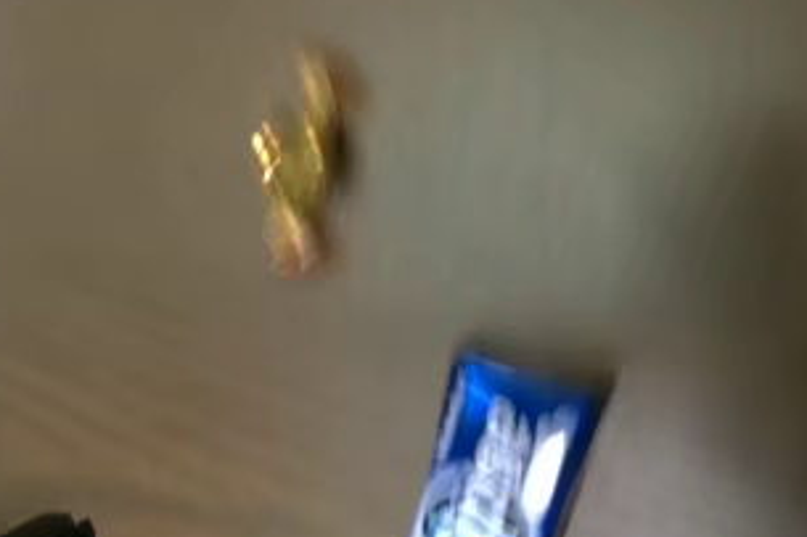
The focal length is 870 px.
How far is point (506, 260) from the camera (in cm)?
23.0
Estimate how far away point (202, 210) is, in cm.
25.0
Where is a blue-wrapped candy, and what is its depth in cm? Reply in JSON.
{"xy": [493, 514], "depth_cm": 20.3}
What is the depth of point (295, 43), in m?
0.242
